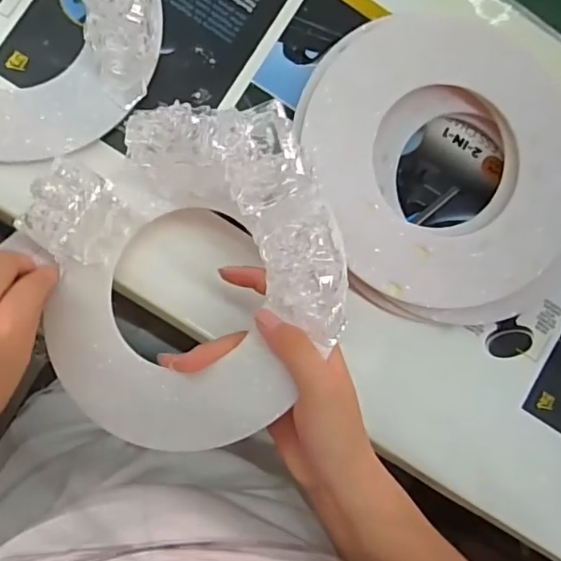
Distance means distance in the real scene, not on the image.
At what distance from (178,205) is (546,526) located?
0.36 metres

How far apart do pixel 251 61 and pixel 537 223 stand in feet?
0.75

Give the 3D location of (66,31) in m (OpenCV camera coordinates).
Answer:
(-0.146, -0.169, 0.384)

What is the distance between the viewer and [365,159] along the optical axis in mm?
372

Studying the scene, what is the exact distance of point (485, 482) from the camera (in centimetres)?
41.5

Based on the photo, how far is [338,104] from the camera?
1.213 feet

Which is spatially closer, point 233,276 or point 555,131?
point 233,276

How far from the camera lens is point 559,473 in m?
0.42

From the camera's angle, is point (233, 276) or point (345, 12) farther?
point (345, 12)

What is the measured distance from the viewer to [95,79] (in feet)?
1.21

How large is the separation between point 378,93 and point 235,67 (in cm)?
10.5

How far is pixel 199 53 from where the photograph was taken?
0.40 metres

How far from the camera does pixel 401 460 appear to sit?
404 mm

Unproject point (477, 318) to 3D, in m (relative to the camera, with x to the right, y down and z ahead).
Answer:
(0.143, 0.028, 0.405)

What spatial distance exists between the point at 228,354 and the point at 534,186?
237 millimetres

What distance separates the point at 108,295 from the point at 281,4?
0.24 m

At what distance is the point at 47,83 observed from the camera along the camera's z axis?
14.83 inches

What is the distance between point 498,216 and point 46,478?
0.37 m

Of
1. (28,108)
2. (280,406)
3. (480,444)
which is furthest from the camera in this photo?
(480,444)

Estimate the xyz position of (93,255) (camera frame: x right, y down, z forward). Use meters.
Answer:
(-0.120, -0.016, 0.356)

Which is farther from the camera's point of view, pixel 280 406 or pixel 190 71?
pixel 190 71

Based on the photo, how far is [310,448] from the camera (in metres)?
0.31

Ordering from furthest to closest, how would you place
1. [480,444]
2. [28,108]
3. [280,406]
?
[480,444] → [28,108] → [280,406]
